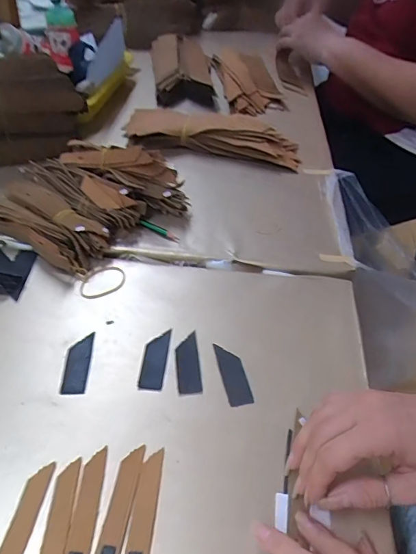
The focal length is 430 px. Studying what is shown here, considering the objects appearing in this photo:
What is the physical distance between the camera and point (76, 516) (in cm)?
30.9

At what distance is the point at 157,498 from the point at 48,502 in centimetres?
7.9

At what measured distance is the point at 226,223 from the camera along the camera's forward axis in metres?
0.537

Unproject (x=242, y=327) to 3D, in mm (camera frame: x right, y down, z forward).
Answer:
(35, 51, 436)

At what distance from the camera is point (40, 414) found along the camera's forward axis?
1.189ft

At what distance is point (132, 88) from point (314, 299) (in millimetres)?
577

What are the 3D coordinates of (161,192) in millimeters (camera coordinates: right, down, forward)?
(-57, -103, 531)

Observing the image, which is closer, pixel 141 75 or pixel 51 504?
pixel 51 504

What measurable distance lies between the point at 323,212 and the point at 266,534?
0.386 metres

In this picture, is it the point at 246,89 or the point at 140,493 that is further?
the point at 246,89

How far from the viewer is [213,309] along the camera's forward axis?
1.468ft

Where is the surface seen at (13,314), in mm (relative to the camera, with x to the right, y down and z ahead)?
(-195, 37, 435)

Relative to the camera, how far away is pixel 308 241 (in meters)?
0.517

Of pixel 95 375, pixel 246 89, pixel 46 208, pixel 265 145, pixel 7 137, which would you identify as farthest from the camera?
pixel 246 89

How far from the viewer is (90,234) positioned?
1.573 feet

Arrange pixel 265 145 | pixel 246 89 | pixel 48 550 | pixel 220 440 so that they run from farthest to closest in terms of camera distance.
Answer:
pixel 246 89 > pixel 265 145 > pixel 220 440 > pixel 48 550

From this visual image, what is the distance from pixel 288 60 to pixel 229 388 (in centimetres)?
77.7

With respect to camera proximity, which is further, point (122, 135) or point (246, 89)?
point (246, 89)

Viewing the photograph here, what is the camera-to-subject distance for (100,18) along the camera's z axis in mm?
974

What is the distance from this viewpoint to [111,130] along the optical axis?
27.07 inches

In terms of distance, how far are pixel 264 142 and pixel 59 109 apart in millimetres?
283

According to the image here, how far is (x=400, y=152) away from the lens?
825 millimetres

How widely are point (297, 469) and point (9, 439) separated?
22.8cm
